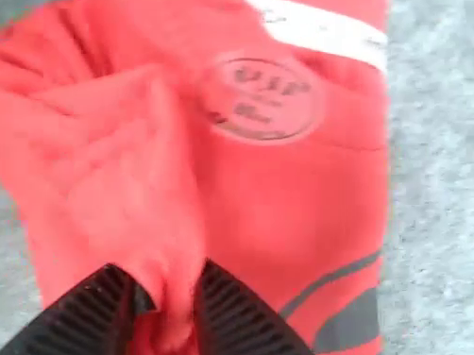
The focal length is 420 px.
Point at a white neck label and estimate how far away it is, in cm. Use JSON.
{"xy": [312, 25], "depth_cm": 13.3}
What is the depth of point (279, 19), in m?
0.132
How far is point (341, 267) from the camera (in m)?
0.156
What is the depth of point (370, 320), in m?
0.168
